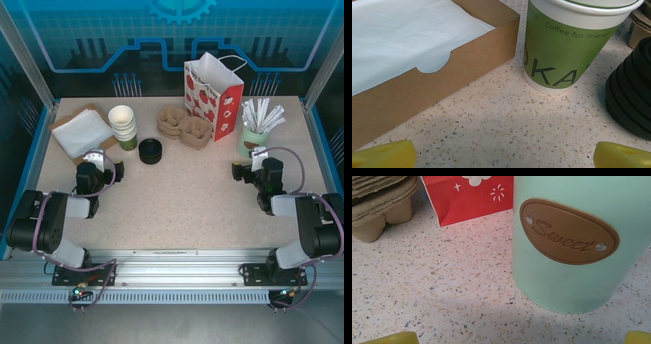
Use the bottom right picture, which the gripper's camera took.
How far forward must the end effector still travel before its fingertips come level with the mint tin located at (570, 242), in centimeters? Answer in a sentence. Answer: The along-axis distance from the fingertips to the mint tin located at (570, 242) works out to 3.8 cm.
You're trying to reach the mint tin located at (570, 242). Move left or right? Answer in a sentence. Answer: From the hand's current position, the mint tin located at (570, 242) is to the right.
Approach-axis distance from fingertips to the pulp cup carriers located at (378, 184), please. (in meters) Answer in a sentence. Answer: The fingertips would come level with the pulp cup carriers located at (378, 184) after a forward move of 0.117 m.
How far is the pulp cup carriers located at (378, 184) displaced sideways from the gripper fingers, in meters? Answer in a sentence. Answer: For the fingers to line up with the pulp cup carriers located at (378, 184), the hand should shift 0.119 m left.
